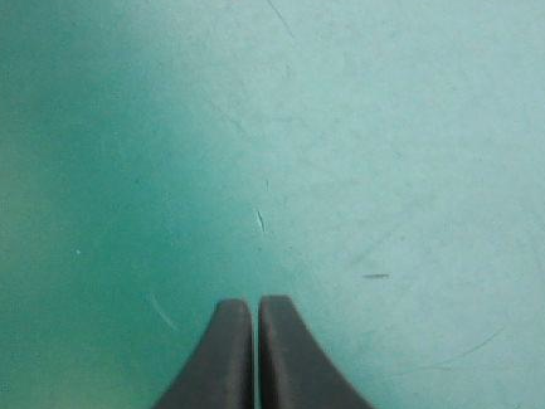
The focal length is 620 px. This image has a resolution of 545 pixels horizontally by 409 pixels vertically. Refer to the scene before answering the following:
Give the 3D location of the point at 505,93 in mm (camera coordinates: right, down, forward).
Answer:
(96, -46, 262)

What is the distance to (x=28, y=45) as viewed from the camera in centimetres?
29.5

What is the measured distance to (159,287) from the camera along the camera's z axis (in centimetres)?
25.7

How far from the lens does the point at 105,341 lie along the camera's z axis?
0.831 feet

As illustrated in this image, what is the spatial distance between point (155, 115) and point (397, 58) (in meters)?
0.110

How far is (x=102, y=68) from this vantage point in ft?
0.941

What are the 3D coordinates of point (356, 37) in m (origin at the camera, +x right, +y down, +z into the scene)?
(0.037, -0.075, 0.277)

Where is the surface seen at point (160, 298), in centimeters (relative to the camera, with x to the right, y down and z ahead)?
(-4.6, 3.9, 25.5)

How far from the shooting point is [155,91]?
0.281m

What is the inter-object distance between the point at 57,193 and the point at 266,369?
202mm

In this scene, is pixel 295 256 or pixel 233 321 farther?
pixel 295 256

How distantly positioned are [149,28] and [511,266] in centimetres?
18.9

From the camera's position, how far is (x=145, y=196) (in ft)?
0.878

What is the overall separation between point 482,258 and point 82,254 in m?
0.163

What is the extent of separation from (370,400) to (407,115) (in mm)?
116

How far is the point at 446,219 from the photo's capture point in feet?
0.825

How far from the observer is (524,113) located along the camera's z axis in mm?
259

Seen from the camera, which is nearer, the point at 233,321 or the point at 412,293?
the point at 233,321

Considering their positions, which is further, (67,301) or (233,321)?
(67,301)

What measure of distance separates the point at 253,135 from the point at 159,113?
4.5 cm

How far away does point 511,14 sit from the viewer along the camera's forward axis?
27.1 cm
